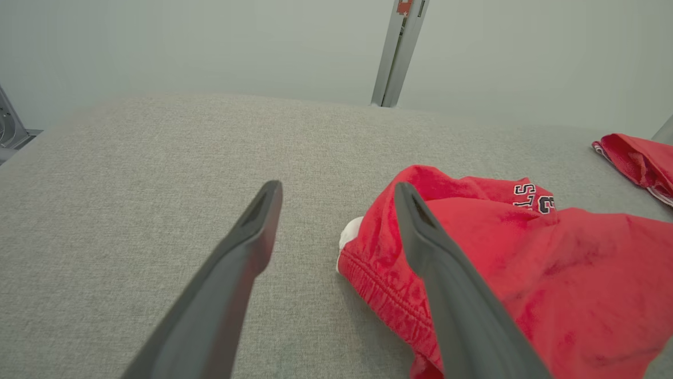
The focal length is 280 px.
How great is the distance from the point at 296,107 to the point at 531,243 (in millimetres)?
335

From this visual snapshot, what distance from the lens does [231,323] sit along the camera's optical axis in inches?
2.71

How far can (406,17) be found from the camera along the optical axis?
64.4 centimetres

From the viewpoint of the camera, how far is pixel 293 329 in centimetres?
18.6

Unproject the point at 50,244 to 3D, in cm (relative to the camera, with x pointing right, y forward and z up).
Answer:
(-21.7, 19.9, -4.2)

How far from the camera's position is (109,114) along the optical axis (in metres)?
0.34

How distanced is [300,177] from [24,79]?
862 mm

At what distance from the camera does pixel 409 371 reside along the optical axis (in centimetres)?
18.2

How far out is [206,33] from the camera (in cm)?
61.1

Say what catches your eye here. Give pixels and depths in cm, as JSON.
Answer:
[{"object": "garment", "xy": [535, 275], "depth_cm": 18.5}]

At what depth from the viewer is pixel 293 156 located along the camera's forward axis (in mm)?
309

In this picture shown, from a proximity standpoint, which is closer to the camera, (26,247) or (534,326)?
(534,326)

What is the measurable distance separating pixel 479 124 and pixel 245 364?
46.9cm

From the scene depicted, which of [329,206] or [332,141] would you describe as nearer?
[329,206]

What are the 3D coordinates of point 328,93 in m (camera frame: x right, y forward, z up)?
(-0.021, 0.740, 0.259)

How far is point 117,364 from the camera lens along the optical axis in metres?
0.16

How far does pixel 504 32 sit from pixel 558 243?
69.3 cm

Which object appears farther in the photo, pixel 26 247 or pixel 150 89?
pixel 150 89
